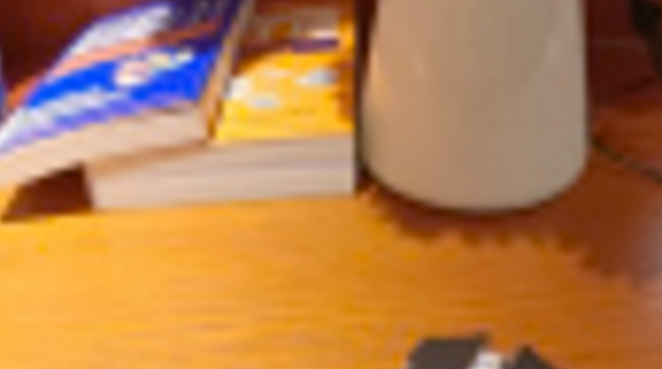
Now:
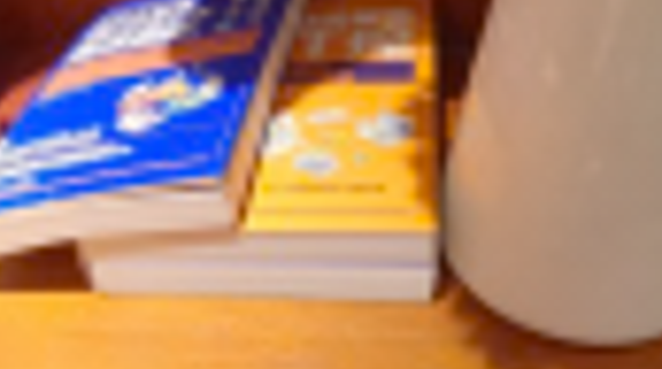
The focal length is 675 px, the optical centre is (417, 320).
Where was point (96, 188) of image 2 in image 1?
[101, 119]
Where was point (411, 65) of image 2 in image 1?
[337, 40]
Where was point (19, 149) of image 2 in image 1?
[35, 109]
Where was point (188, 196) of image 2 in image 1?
[172, 118]
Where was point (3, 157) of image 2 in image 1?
[23, 115]
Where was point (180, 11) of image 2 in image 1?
[157, 16]
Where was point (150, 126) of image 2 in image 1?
[140, 81]
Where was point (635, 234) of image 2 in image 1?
[496, 114]
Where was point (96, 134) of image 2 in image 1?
[97, 90]
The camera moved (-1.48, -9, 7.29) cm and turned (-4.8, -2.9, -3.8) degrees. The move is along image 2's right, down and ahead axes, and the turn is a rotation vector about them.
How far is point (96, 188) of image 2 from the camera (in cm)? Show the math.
Match in image 1: (101, 119)
Lens distortion: too large to triangulate
Estimated depth ≈ 23.9 cm
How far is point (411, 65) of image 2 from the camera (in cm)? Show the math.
Match in image 1: (337, 40)
Lens distortion: too large to triangulate
Estimated depth ≈ 32.2 cm
